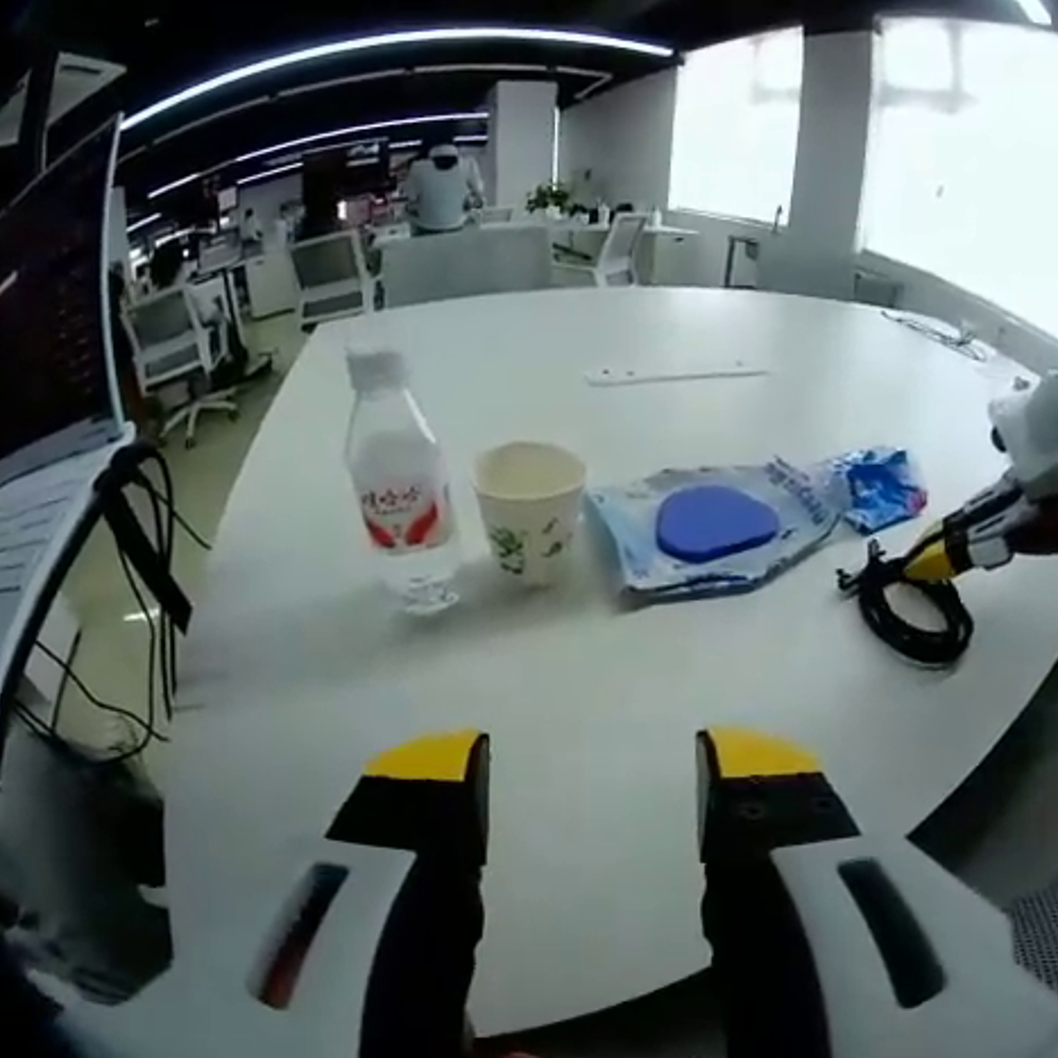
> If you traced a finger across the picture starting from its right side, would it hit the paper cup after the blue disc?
yes
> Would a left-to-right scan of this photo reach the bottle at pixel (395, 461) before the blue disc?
yes
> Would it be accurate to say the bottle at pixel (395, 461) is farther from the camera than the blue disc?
no
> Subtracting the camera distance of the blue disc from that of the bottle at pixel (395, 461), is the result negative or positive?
negative
